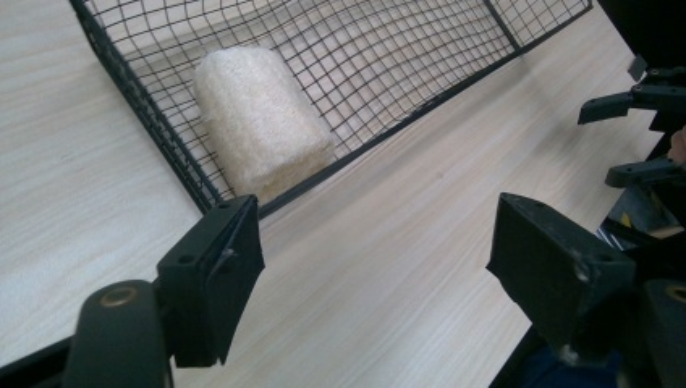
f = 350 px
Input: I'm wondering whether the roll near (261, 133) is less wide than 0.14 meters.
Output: yes
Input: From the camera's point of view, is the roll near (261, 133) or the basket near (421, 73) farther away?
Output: the basket
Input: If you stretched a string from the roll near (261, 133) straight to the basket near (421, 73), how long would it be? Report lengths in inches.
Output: 7.7 inches
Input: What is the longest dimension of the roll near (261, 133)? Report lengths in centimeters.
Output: 8.4 centimeters
